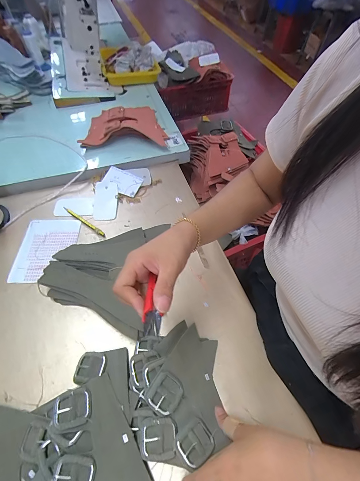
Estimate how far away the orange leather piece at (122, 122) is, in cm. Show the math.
Edge pixels: (79, 140), (167, 139)
Real size parallel to the image plane ≈ 24.3 cm
Size in the image = √((167 - 79)² + (140 - 139)²) = 88 px
Focal length ≈ 250 px
Distance = focal length · real size / size in the image = 250 · 24.3 / 88 = 69.0 cm
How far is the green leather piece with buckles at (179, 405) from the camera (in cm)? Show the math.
Edge pixels: (175, 326), (194, 470)
Real size parallel to the image plane ≈ 20.9 cm
Size in the image = √((194 - 175)² + (470 - 326)²) = 145 px
Distance = focal length · real size / size in the image = 250 · 20.9 / 145 = 36.0 cm
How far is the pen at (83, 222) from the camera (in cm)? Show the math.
Edge pixels: (64, 207), (105, 236)
Real size parallel to the image plane ≈ 11.2 cm
Size in the image = √((105 - 64)² + (236 - 207)²) = 50 px
Distance = focal length · real size / size in the image = 250 · 11.2 / 50 = 56.0 cm
